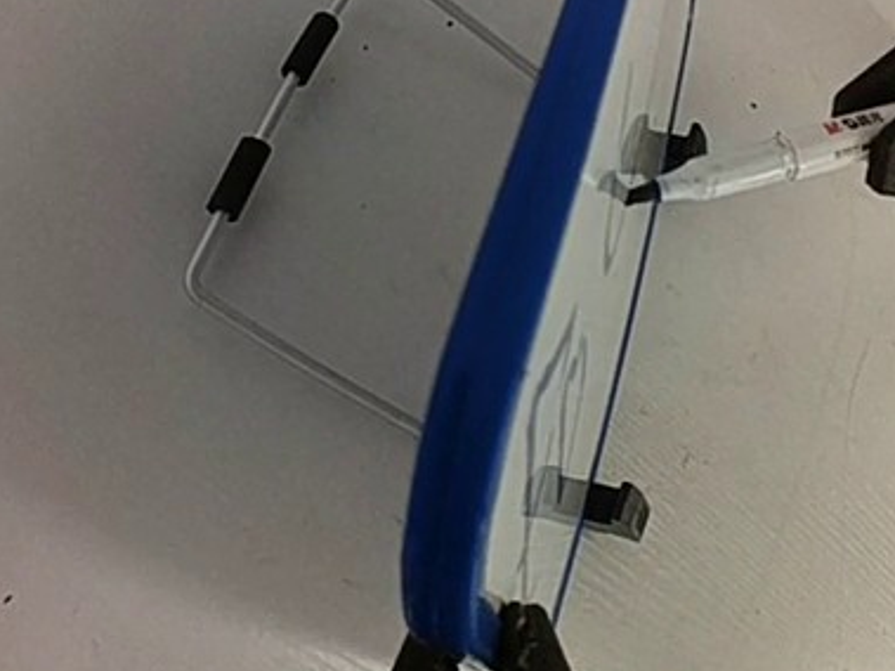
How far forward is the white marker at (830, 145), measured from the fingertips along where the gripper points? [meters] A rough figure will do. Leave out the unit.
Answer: 0.08
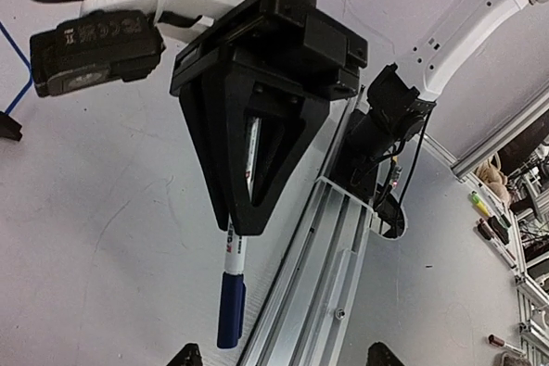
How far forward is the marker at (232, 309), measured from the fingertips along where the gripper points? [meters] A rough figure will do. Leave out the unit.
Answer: 0.05
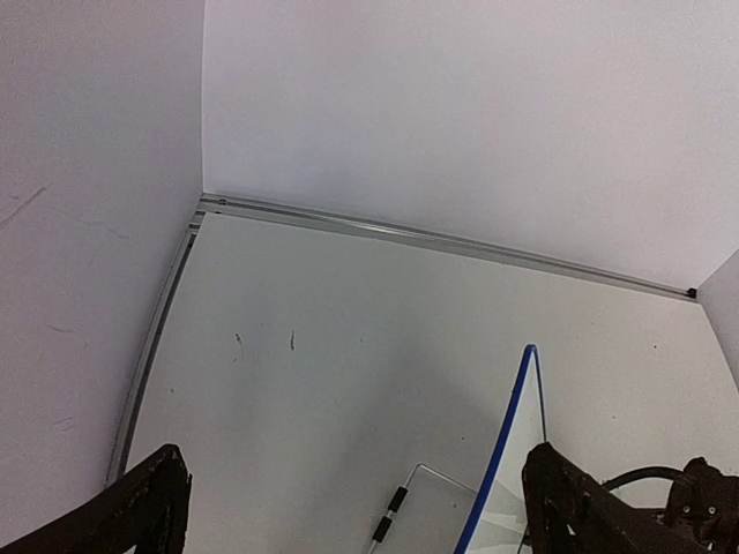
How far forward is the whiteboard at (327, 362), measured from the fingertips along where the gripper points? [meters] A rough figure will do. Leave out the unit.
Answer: 0.29
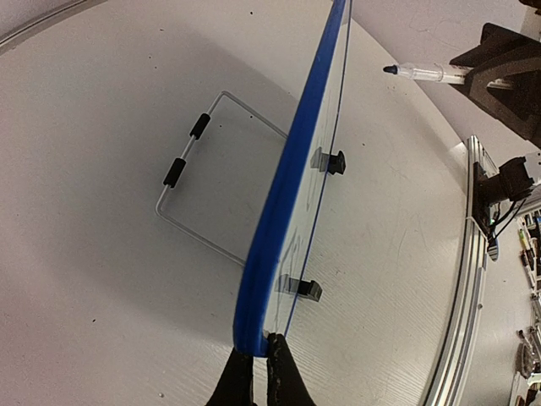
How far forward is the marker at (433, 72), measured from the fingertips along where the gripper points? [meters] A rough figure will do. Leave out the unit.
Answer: 0.08
